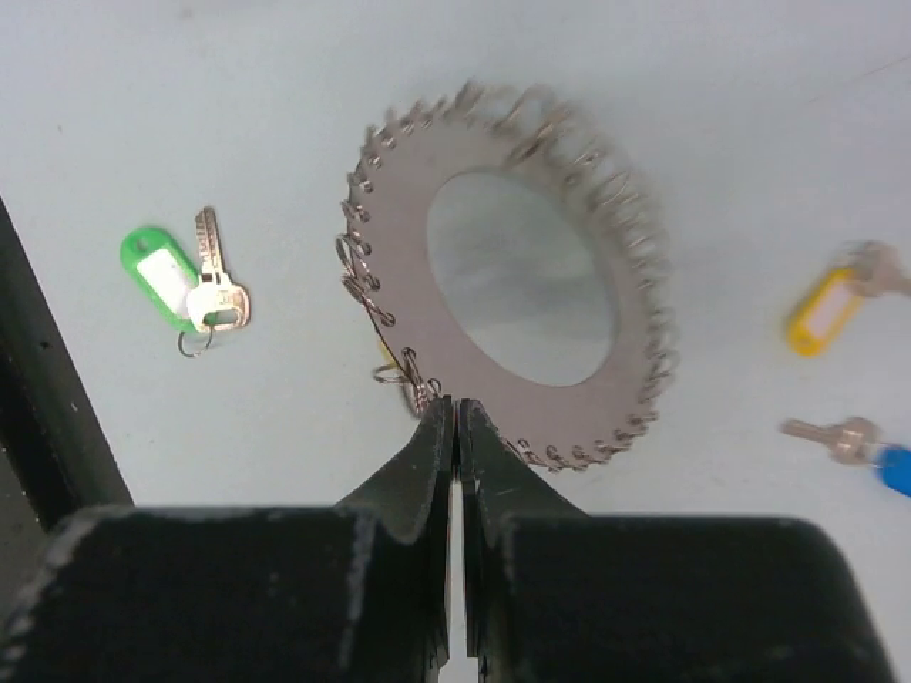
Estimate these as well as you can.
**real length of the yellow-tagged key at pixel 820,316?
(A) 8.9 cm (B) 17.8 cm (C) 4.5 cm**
(C) 4.5 cm

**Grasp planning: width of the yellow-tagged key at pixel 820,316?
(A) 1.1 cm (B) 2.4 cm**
(B) 2.4 cm

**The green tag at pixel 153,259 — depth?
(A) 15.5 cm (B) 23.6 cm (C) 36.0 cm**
(B) 23.6 cm

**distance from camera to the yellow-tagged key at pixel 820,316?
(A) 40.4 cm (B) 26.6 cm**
(B) 26.6 cm

